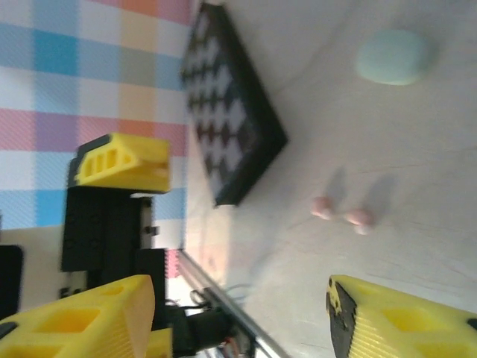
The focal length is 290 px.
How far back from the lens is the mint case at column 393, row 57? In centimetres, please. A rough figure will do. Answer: About 23 centimetres.
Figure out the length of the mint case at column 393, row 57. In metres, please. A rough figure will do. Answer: About 0.06 metres.
